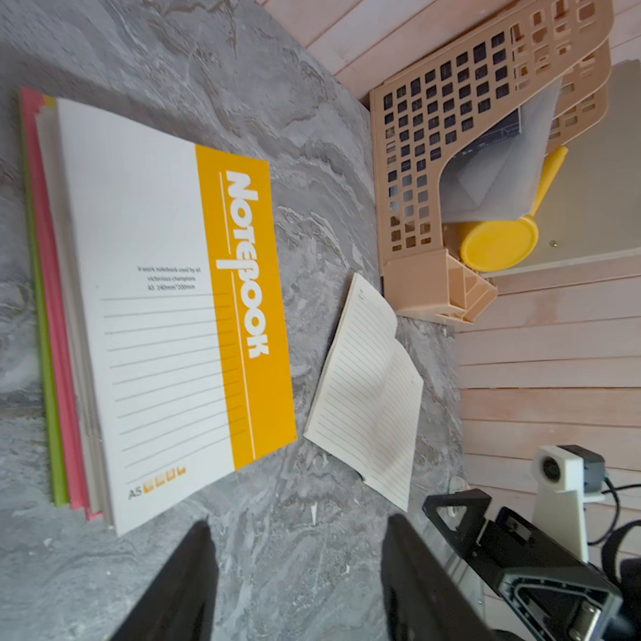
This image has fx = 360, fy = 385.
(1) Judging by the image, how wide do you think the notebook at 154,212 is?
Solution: 14.6 cm
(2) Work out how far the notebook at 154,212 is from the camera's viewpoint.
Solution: 20.4 cm
